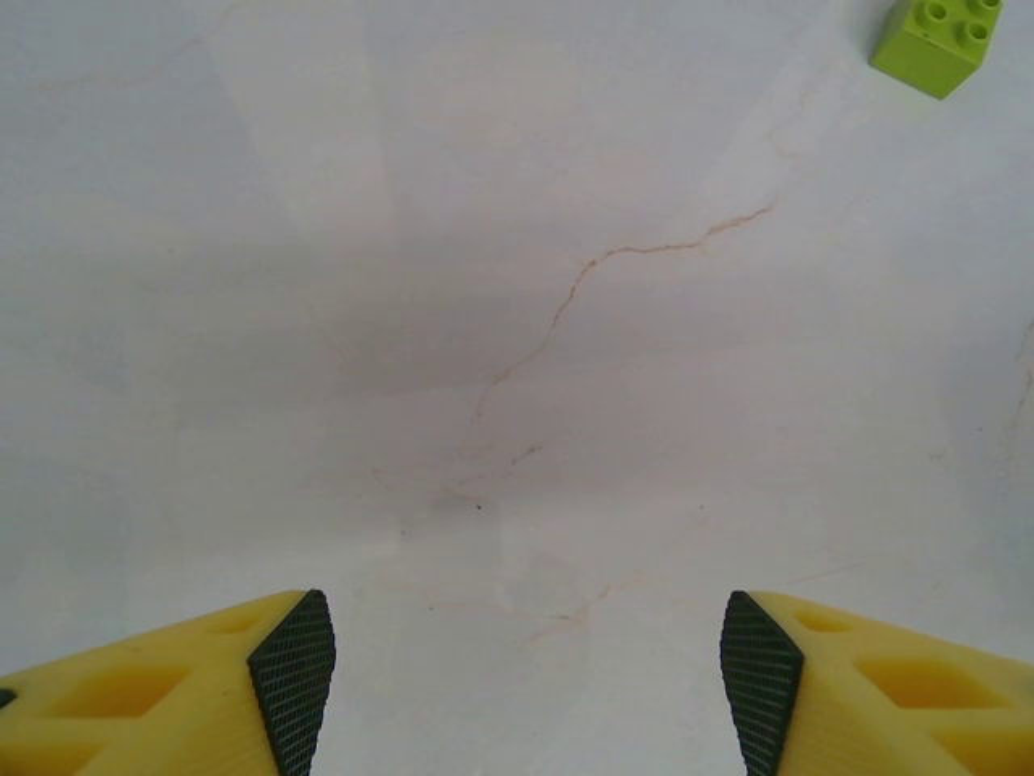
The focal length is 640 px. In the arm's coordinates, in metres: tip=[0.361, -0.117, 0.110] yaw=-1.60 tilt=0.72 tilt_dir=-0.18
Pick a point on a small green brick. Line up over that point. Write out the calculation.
Small green brick: at (934, 41)
Going straight down, the gripper lands at: (487, 593)
Gap right in the image ≈ 0.159 m
Gap up in the image ≈ 0.185 m
Image right, in the arm's axes = (cos(yaw), sin(yaw)) = (cos(-1.60), sin(-1.60)) = (-0.029, -1.000)
Image up, in the arm's axes = (-sin(yaw), cos(yaw)) = (1.000, -0.029)
Move = gap right · image right + gap up · image up = 0.159 · (-0.029, -1.000) + 0.185 · (1.000, -0.029) = (0.180, -0.164) m
Goal = tip + move = (0.361, -0.117) + (0.180, -0.164) = (0.541, -0.281) m
Distance to move = √(0.180² + (-0.164)²) = 0.244 m
Lined up before the move (within 0.02 m)? 0.244 ≥ 0.02, so no
